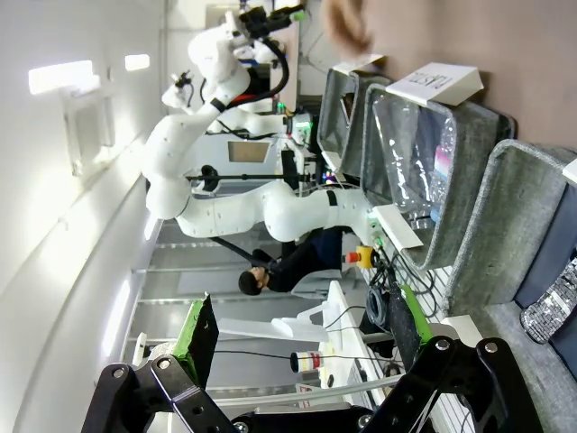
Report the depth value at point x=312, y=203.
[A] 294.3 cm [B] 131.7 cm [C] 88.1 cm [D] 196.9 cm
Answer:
[C]
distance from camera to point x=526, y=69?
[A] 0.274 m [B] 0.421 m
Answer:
[A]
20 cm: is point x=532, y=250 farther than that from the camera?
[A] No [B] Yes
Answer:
[B]
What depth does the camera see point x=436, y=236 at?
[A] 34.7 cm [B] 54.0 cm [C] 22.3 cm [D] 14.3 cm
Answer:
[A]
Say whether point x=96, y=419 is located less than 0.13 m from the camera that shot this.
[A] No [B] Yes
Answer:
[B]
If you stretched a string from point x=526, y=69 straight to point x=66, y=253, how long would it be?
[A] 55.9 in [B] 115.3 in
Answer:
[B]
